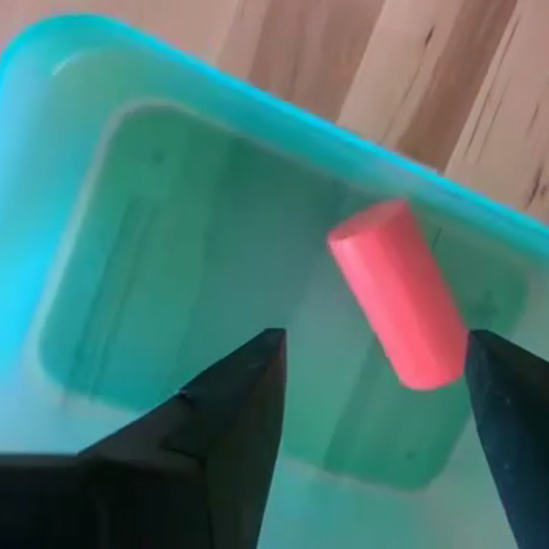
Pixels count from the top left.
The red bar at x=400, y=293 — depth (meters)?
Around 0.169 m
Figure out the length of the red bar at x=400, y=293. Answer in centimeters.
Around 6.6 cm
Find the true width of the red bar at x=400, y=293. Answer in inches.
Around 1.1 in
